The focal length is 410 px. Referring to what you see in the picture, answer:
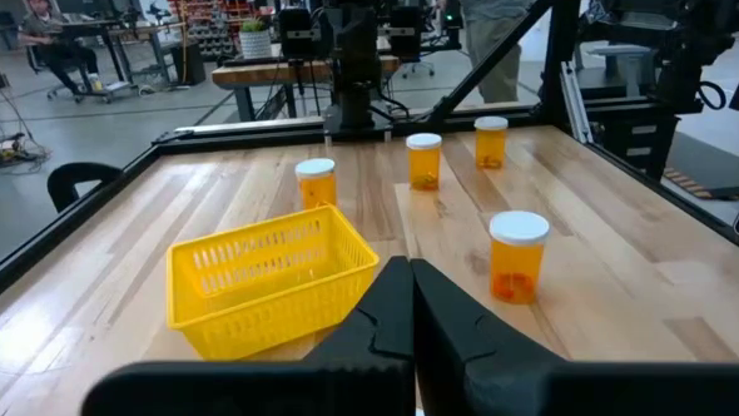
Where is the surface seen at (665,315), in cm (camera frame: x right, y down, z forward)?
(23.9, 8.6, 31.9)

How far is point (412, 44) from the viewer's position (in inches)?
21.61

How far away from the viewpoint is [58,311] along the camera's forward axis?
0.385m

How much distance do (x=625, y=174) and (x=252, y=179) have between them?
543 millimetres

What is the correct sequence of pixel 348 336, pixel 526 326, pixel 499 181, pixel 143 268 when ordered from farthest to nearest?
1. pixel 499 181
2. pixel 143 268
3. pixel 526 326
4. pixel 348 336

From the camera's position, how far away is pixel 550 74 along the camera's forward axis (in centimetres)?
70.7

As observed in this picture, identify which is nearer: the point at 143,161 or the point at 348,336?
the point at 348,336

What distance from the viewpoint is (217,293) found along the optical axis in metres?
0.377

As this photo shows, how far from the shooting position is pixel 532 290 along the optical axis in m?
0.344

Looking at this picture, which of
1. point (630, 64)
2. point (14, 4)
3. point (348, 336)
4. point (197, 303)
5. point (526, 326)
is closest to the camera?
point (348, 336)

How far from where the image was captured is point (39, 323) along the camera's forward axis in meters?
0.372

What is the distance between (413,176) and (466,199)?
78mm

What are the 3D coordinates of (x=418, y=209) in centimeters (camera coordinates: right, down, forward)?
(6.2, 0.2, 50.8)

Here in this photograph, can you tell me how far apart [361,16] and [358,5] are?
0.034m

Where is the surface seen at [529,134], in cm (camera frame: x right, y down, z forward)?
(28.8, -13.2, 72.5)

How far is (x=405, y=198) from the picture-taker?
53.9cm

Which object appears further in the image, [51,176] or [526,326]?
[51,176]

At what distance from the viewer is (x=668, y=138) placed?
0.738 m

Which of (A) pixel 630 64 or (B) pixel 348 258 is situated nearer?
(B) pixel 348 258

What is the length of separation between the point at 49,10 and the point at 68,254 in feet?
14.554

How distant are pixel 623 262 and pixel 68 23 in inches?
186.73

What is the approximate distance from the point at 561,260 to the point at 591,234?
6.5 cm

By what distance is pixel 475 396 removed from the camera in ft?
0.179
